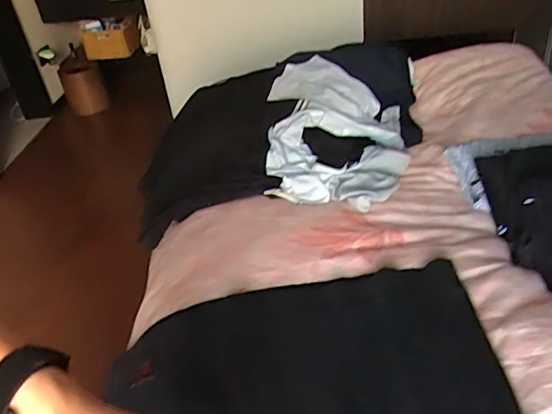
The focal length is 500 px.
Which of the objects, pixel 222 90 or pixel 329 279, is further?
pixel 222 90

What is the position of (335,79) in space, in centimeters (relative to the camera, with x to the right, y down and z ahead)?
(12.4, -26.2, 101.5)

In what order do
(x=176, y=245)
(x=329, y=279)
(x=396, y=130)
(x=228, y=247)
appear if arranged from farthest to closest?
(x=396, y=130) > (x=176, y=245) > (x=228, y=247) > (x=329, y=279)

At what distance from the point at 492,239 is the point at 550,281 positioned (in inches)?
4.53

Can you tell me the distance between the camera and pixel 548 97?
40.23 inches

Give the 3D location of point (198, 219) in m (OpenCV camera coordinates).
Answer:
(-0.133, 0.022, 0.873)

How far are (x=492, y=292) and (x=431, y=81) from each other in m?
0.660

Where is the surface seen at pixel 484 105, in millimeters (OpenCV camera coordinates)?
(445, -217, 1030)

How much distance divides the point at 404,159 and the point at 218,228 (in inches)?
13.67

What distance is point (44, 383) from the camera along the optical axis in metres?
0.327

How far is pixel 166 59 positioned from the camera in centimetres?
182.4

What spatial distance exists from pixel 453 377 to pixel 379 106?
0.618 metres

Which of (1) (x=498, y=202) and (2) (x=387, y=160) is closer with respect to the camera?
(1) (x=498, y=202)

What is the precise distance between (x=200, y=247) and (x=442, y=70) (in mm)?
722

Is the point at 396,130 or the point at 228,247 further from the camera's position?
the point at 396,130

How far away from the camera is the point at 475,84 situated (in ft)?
3.516

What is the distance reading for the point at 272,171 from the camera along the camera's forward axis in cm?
89.3

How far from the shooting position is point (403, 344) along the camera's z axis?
22.49 inches

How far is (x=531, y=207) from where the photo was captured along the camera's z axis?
65.9 centimetres

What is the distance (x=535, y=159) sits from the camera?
2.375ft

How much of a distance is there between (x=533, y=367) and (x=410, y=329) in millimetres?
137

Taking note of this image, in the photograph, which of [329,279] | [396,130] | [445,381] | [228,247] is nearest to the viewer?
[445,381]

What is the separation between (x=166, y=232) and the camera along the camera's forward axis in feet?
3.123
